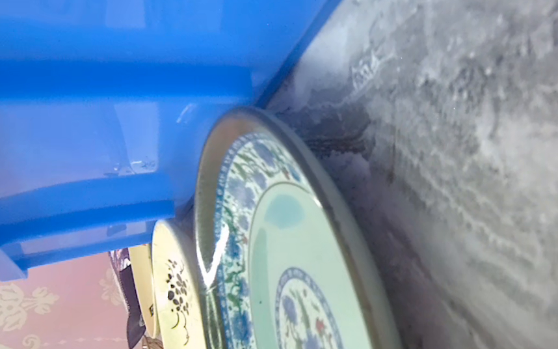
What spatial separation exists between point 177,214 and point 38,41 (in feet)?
0.568

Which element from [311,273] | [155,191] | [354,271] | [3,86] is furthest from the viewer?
[155,191]

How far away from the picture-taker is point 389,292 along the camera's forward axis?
0.102 meters

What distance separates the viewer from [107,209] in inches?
9.67

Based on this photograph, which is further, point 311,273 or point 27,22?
point 311,273

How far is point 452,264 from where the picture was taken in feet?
0.263

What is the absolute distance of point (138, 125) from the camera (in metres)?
0.151

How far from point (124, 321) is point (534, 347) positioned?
74.5cm

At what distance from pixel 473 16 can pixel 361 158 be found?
4.5 centimetres

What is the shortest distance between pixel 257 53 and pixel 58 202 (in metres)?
0.126

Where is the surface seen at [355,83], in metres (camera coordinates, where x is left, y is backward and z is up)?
(-0.019, -0.108, 0.021)

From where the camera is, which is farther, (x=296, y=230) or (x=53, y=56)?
(x=296, y=230)

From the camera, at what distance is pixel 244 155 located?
152 millimetres

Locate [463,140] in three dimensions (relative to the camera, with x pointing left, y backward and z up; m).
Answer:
(-0.034, -0.075, 0.006)

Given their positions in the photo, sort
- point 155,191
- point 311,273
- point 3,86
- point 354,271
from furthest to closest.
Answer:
1. point 155,191
2. point 311,273
3. point 3,86
4. point 354,271

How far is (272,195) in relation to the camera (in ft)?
0.484

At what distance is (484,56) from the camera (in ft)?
0.227

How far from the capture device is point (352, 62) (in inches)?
4.28

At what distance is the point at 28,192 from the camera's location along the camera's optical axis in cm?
18.9

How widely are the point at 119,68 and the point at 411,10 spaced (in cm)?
6.9

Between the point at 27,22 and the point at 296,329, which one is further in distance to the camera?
the point at 296,329

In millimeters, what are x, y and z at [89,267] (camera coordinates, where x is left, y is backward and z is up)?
(258, -735, -130)

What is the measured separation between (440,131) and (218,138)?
8.8 centimetres
